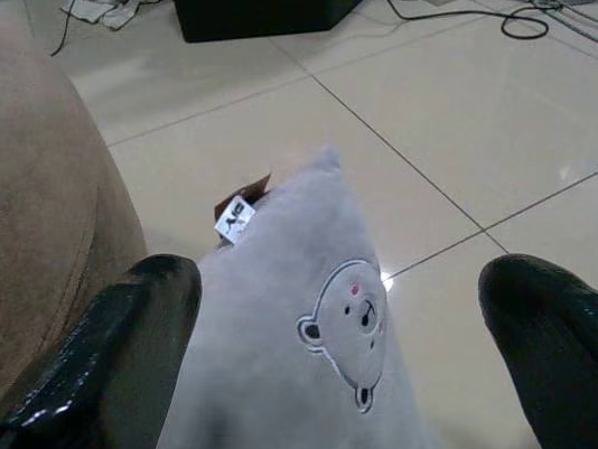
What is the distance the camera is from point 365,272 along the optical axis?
0.953 ft

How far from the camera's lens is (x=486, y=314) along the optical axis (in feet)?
0.331

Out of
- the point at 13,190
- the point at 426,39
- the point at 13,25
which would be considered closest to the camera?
the point at 13,190

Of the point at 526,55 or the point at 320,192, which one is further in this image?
the point at 526,55

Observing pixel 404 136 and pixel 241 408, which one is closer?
pixel 241 408

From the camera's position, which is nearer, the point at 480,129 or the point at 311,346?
the point at 311,346

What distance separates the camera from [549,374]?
0.250 ft

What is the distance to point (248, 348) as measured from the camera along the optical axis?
0.734 ft

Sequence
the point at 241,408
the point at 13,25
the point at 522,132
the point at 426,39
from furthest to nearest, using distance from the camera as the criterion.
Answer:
the point at 426,39 > the point at 522,132 > the point at 13,25 > the point at 241,408

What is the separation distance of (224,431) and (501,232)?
2.064 ft

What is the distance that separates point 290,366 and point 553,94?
3.119 ft

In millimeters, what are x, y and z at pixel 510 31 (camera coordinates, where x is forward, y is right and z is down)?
(1130, 519, -473)

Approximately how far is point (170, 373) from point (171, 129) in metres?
0.928

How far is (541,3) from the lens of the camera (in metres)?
1.206

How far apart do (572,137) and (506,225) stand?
0.916ft

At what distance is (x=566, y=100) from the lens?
3.052 feet

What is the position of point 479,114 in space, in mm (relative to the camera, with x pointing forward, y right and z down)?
(921, 363, -219)

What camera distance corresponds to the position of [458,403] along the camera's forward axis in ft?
1.767

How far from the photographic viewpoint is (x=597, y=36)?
3.553 ft

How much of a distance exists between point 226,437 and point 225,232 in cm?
11.1

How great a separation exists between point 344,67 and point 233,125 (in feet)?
1.027

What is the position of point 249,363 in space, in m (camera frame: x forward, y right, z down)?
(0.221, -0.024, 0.067)

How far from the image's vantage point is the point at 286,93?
3.344ft
